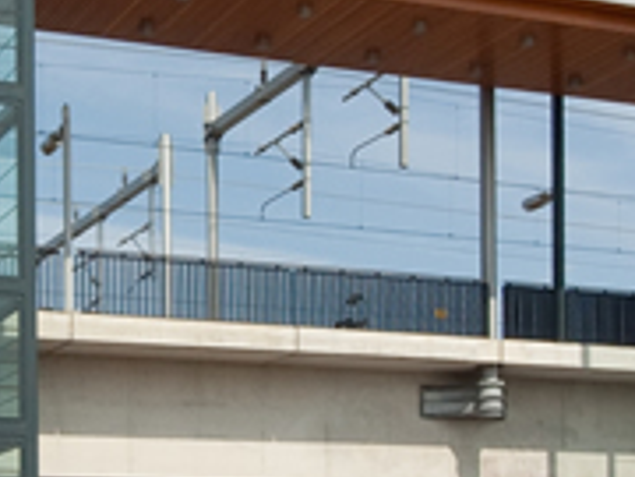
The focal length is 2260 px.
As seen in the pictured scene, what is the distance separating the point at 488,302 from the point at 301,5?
16.7ft

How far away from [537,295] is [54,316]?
276 inches

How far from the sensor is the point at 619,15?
1022 inches

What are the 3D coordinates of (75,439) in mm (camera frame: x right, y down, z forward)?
(-2648, 2207, 24738)

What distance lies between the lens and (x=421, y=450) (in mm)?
26835

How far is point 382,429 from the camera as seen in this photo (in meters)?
26.6

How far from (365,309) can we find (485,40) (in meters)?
3.48

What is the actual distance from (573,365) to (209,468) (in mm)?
4591

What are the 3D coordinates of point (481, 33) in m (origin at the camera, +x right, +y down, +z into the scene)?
(1.86, -2.34, 26.06)

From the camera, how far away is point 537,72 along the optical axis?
28061 millimetres

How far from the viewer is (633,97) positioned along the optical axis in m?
29.5

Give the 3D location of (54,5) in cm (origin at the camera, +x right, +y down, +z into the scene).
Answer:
(-285, -253, 2445)

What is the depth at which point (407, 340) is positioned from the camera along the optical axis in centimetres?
2612

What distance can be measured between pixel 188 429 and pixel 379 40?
16.5ft

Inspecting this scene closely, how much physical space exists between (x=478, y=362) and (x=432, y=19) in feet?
13.3

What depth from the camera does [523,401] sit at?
27444 mm

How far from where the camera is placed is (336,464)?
2634cm

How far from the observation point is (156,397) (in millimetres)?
25281
